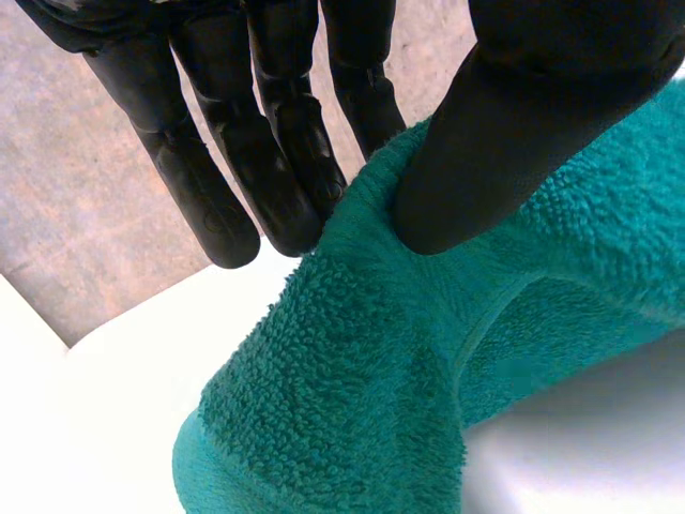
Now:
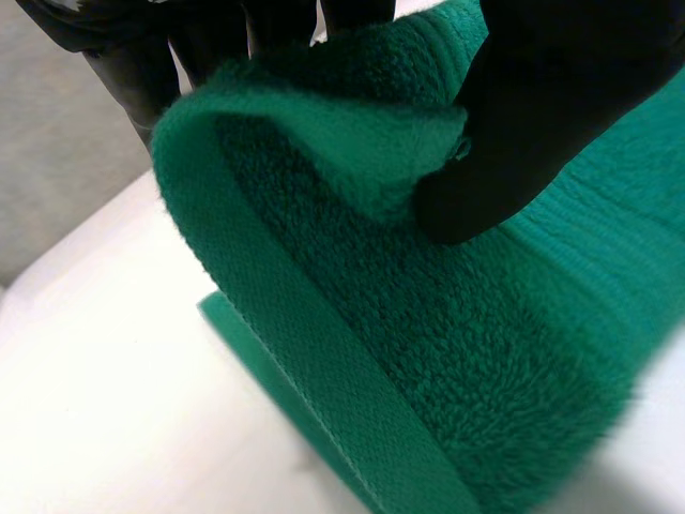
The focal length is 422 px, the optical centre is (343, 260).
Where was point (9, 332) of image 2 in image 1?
[56, 397]
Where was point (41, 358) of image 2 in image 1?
[70, 439]
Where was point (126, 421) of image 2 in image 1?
out of view
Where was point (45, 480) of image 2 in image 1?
out of view
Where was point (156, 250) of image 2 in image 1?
[191, 358]
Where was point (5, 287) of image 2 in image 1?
[70, 346]
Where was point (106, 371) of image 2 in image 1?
[113, 478]
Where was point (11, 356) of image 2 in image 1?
[49, 425]
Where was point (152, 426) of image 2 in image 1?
out of view
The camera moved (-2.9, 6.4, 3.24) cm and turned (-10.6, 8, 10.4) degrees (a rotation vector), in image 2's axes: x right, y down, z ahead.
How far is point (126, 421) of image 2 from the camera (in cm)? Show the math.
In image 1: out of view, so can't triangulate
Estimated depth ≈ 23.4 cm
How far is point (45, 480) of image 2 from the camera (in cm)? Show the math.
In image 1: out of view, so can't triangulate
Estimated depth ≈ 23.6 cm
